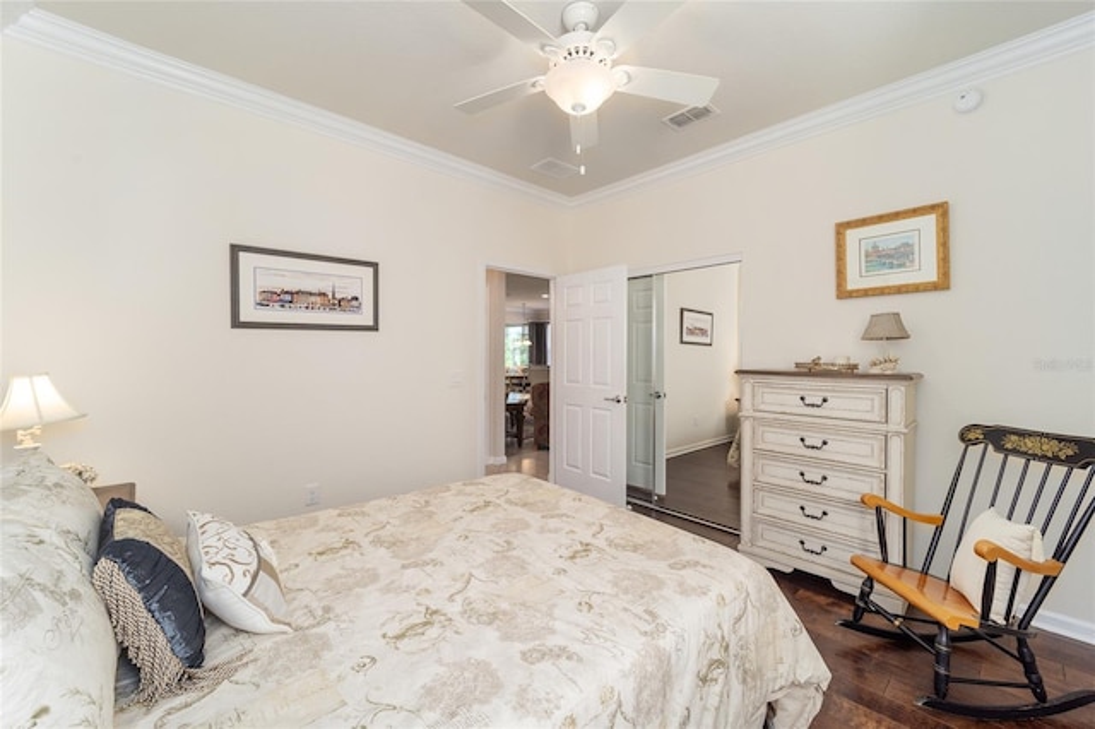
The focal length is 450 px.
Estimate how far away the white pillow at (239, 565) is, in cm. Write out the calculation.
Opposite edges: (189, 511), (291, 631)
Actual size ~ 40.0 cm
Apparent size = sqrt((291 - 189)**2 + (631 - 511)**2) = 157 px
Depth = focal length * actual size / apparent size = 450 * 40.0 / 157 = 114.6 cm
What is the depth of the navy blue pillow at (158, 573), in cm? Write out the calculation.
Opposite edges: (104, 513), (205, 641)
Actual size ~ 35.4 cm
Apparent size = sqrt((205 - 104)**2 + (641 - 513)**2) = 163 px
Depth = focal length * actual size / apparent size = 450 * 35.4 / 163 = 97.7 cm
